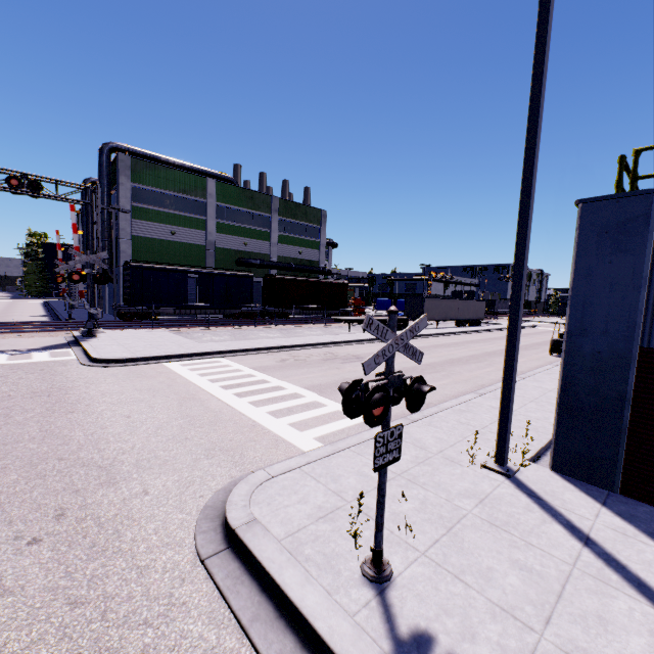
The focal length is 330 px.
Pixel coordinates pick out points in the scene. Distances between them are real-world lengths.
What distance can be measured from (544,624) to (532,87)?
292 inches

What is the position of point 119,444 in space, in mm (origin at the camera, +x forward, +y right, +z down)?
(6969, -4432, 2494)

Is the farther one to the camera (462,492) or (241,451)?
(241,451)

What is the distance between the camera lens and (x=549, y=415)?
924 cm

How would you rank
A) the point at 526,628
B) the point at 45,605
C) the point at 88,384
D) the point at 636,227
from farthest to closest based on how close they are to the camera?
the point at 88,384
the point at 636,227
the point at 45,605
the point at 526,628

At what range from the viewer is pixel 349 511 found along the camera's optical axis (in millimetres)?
4707

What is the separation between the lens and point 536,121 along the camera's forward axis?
5.47 meters

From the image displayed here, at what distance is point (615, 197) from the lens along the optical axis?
532cm

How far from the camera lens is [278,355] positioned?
17.9m

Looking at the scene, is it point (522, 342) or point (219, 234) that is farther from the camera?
point (219, 234)

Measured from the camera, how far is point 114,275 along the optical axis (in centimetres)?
2919

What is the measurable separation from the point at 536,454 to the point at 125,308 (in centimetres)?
2879

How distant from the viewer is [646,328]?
5.29 metres

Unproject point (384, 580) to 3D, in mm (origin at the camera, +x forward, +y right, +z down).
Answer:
(3496, 617, 2715)

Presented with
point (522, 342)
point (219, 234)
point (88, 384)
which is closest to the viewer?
point (88, 384)

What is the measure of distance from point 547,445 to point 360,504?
5794mm

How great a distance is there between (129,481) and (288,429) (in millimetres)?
3485

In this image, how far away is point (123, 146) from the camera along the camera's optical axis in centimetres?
3008

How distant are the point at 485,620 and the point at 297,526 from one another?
227 centimetres

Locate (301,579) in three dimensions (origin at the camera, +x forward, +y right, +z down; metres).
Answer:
(3.51, -0.27, 2.72)

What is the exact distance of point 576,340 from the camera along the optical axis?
579cm

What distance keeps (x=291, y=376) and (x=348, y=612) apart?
10.3 metres

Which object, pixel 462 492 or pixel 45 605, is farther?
pixel 462 492
